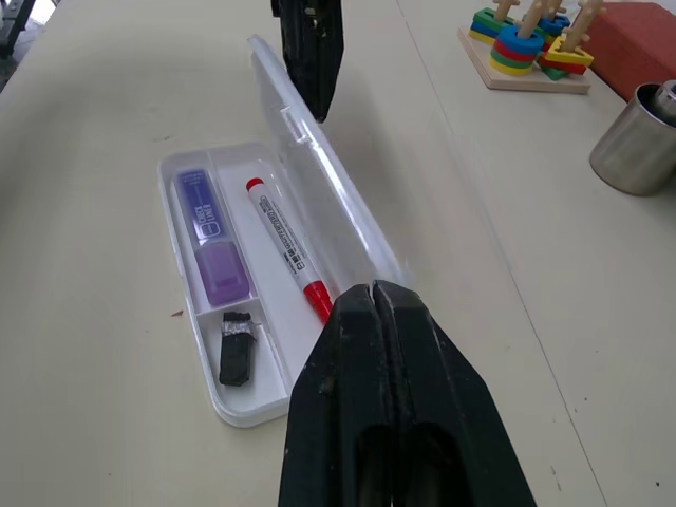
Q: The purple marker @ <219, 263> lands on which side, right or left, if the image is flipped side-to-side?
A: right
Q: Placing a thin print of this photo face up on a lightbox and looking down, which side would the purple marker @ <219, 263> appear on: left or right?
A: left
